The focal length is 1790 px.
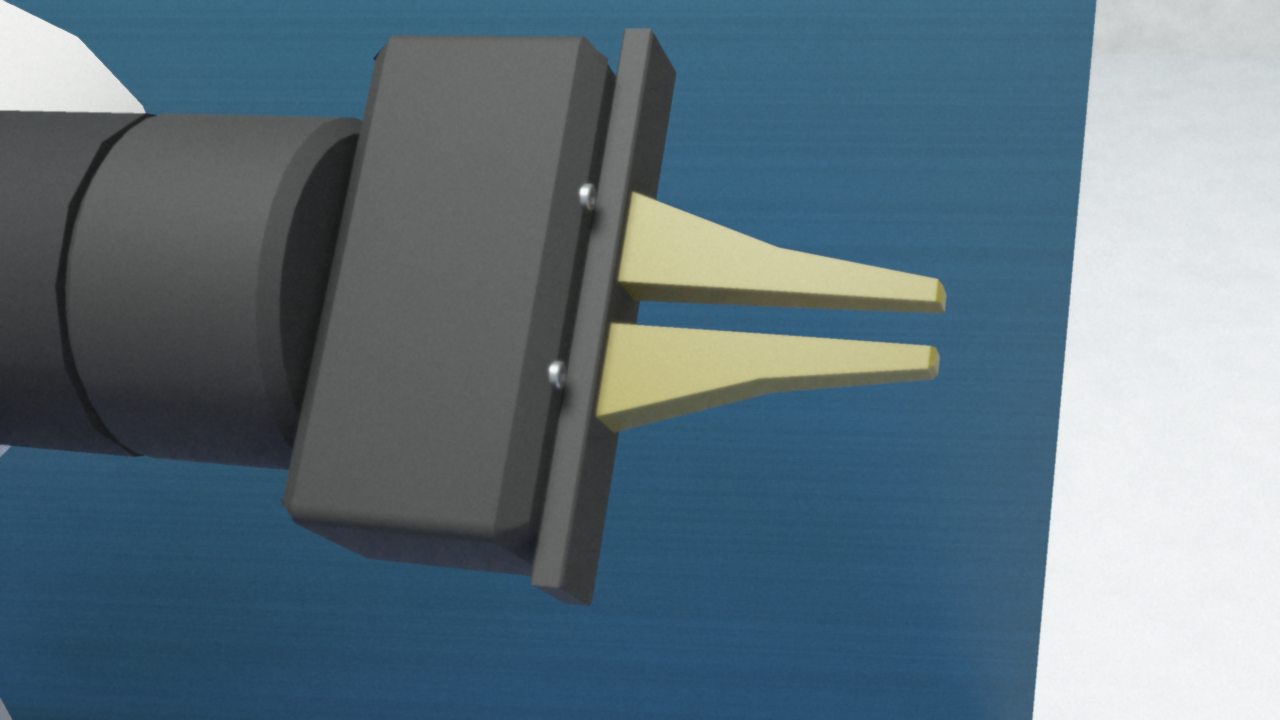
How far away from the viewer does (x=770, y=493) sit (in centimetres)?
68.1

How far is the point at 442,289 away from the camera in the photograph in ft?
1.064

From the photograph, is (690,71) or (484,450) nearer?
(484,450)

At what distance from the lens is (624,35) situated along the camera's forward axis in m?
0.341

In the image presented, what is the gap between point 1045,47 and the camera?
1.907 feet

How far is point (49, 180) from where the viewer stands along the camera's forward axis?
13.31 inches

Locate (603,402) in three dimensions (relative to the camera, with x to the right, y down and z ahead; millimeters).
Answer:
(-7, 8, 323)

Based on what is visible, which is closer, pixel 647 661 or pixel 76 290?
pixel 76 290

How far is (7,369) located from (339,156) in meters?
0.075

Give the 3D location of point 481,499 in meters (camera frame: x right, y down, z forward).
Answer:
(-0.027, 0.024, 0.309)

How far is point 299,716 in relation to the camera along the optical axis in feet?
2.513

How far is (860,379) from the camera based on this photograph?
317 mm

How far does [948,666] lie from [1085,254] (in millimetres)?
1848

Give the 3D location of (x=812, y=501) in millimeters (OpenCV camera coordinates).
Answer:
(65, 54, 680)

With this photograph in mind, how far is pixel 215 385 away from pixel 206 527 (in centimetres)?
41.1

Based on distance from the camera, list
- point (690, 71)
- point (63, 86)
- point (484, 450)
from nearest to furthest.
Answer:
point (484, 450) → point (63, 86) → point (690, 71)

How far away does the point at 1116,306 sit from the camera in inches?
92.14

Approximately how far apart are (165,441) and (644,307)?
0.319m

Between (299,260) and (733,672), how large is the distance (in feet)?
1.435

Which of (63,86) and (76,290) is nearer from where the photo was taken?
(76,290)

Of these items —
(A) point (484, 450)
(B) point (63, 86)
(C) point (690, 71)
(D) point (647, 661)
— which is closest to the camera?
(A) point (484, 450)

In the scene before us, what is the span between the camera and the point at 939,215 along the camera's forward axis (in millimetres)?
615

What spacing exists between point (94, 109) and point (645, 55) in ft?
0.439
